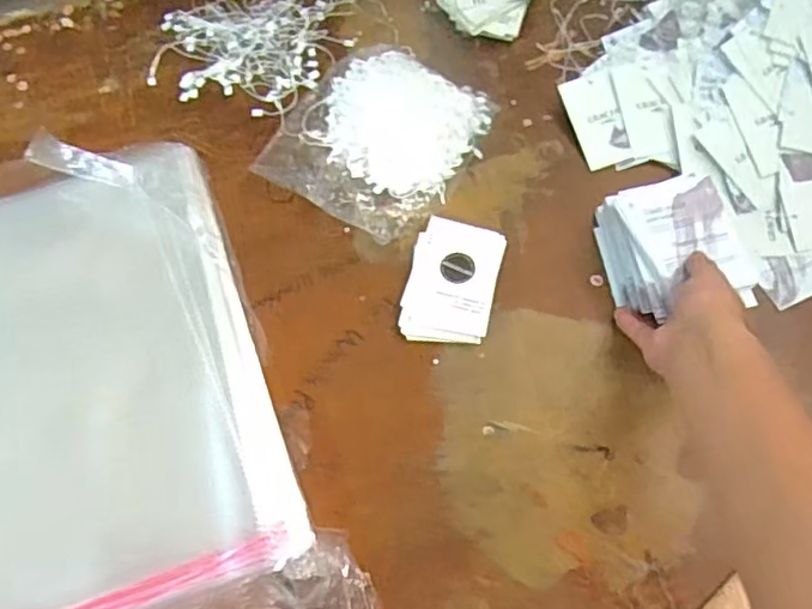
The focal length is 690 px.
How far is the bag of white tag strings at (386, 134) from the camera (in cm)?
64.1
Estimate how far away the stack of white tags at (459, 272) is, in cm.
58.7
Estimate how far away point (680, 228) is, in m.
0.53
